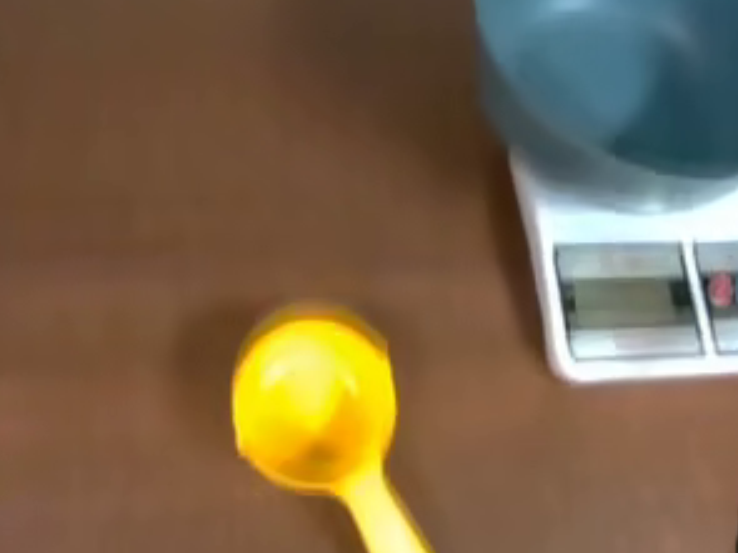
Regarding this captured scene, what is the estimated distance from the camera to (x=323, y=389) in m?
0.34

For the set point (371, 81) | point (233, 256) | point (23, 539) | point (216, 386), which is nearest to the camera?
point (23, 539)

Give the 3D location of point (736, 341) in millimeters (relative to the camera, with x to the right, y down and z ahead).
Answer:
(175, 31, 386)

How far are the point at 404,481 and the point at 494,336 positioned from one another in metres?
0.08

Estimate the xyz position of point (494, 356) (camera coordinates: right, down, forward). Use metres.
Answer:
(0.058, 0.037, 0.379)

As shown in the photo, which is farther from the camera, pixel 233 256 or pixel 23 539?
pixel 233 256

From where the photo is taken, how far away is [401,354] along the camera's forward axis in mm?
372

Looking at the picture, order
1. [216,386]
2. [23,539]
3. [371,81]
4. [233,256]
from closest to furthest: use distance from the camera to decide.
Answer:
[23,539]
[216,386]
[233,256]
[371,81]

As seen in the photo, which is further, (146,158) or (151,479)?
(146,158)

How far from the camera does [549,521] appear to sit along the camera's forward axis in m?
0.35

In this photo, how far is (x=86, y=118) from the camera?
1.292ft

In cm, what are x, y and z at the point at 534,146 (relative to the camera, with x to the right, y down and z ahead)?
(7.0, -5.5, 33.9)

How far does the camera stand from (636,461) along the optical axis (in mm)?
370

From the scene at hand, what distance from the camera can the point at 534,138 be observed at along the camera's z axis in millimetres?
334

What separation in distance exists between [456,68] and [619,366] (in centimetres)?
18.6

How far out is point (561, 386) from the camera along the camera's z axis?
378 mm

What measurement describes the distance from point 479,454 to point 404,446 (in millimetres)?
33

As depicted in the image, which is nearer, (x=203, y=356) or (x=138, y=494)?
(x=138, y=494)

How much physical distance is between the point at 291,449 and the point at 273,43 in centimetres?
22.0

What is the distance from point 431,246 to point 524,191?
5.3 centimetres

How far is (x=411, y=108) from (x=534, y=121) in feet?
0.39

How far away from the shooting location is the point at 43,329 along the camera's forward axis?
348 mm

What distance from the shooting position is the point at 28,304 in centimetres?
35.1
